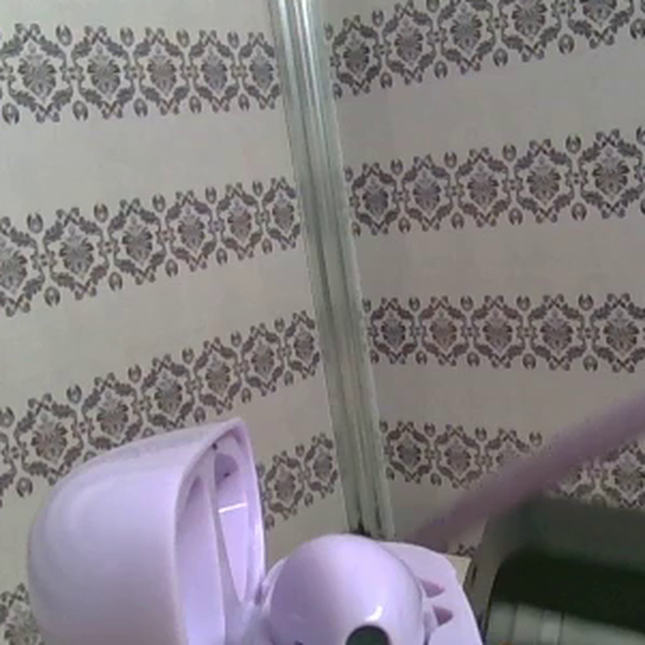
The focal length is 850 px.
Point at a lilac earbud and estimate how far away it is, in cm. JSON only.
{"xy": [343, 607], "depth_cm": 6.8}
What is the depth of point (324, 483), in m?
0.909
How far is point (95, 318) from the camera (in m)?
0.676
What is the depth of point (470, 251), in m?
0.786
